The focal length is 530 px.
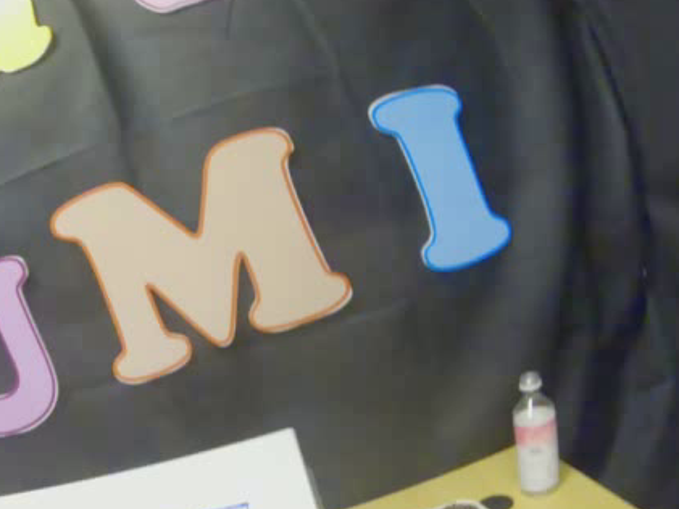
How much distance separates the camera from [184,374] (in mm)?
690

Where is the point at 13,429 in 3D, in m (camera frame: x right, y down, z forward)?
(-0.500, 0.305, 0.643)

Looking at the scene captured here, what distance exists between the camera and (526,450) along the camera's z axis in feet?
2.120

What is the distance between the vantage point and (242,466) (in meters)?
0.461

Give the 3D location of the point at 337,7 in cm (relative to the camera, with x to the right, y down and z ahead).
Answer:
(3.4, -44.7, 74.5)

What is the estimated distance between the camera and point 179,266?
0.692 meters

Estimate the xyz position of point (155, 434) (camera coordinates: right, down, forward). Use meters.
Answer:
(-0.263, 0.301, 0.682)

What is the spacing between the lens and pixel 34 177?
26.24 inches

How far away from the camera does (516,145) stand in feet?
2.587

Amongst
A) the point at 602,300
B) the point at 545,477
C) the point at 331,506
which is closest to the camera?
the point at 545,477

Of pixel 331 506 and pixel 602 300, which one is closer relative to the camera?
pixel 331 506

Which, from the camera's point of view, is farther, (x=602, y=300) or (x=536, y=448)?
(x=602, y=300)

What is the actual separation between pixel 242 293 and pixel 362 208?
0.219m

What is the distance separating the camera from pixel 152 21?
703 millimetres

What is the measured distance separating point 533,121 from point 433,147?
19.8 cm

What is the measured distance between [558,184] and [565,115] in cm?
13.6

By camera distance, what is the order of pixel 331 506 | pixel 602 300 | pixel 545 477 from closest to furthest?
pixel 545 477 < pixel 331 506 < pixel 602 300

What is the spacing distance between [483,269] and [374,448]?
13.65 inches

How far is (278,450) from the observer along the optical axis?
0.485 meters

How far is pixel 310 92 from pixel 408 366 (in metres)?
0.471

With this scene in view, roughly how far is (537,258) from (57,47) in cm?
83.3

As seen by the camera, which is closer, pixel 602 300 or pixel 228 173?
pixel 228 173

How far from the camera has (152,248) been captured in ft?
2.251
